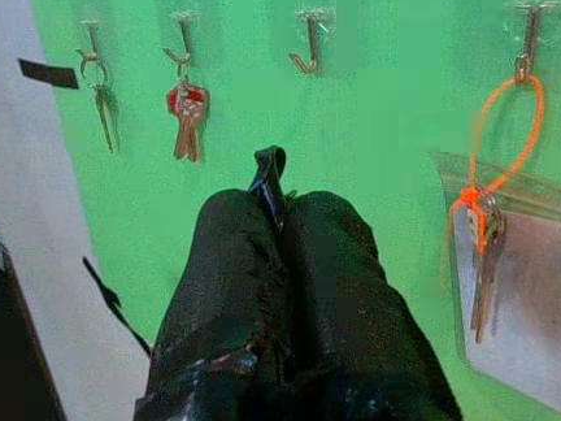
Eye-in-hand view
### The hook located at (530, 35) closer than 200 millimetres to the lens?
yes

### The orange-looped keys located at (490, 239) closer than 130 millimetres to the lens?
no

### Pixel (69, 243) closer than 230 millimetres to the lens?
no

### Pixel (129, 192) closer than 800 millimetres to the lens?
yes

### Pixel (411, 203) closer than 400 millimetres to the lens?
yes

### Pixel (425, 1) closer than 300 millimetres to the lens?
yes

